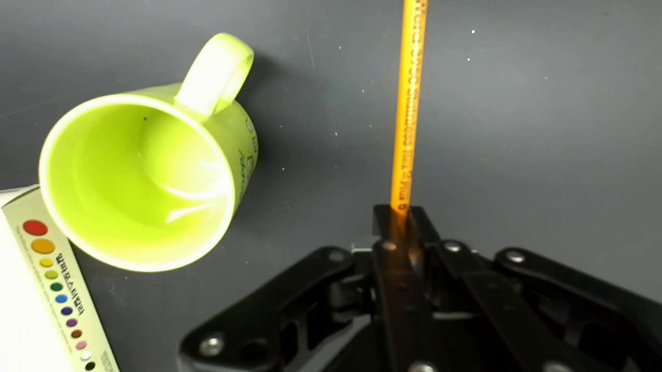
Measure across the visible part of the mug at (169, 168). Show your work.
Physical size ≈ 7.9 cm
Edges: (130, 92), (210, 249)
Apparent size = √((210 − 130)² + (249 − 92)²) = 176 px
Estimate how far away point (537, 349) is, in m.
0.075
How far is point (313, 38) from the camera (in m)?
0.244
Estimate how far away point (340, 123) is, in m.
0.264
